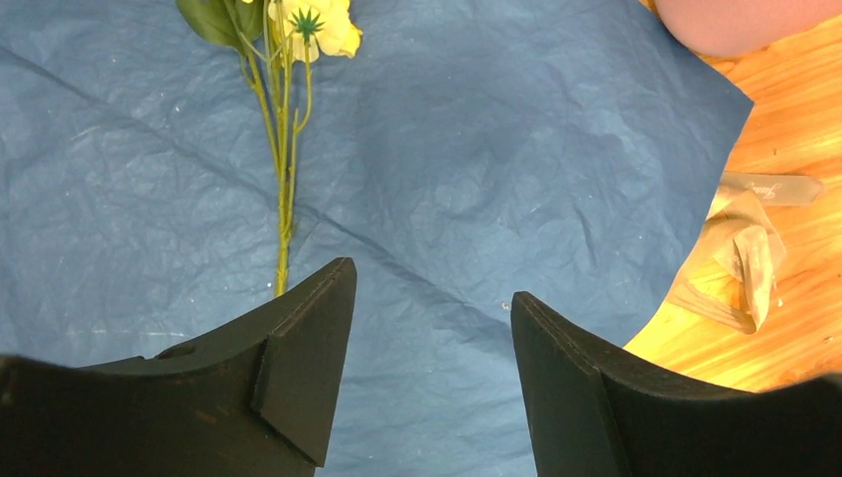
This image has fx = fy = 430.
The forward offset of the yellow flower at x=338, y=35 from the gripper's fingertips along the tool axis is 201mm.
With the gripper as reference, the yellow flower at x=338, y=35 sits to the left.
